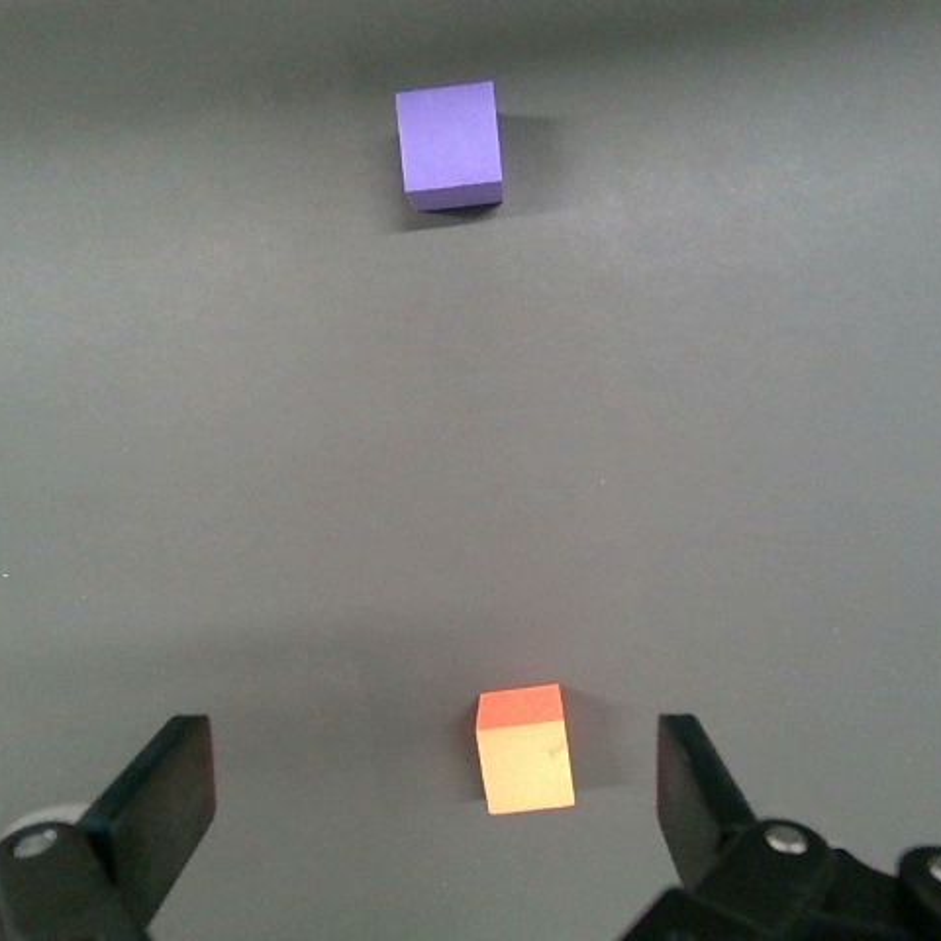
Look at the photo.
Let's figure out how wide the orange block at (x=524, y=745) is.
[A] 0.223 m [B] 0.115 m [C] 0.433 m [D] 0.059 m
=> D
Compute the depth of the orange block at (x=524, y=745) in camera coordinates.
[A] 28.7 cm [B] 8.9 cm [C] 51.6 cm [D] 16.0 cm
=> C
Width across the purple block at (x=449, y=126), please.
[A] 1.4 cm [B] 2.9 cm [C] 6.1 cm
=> C
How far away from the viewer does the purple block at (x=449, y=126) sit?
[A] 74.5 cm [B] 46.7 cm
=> B
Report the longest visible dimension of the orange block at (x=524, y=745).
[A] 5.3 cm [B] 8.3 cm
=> B
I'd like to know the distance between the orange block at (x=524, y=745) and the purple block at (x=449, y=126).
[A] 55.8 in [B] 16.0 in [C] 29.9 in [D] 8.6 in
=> B
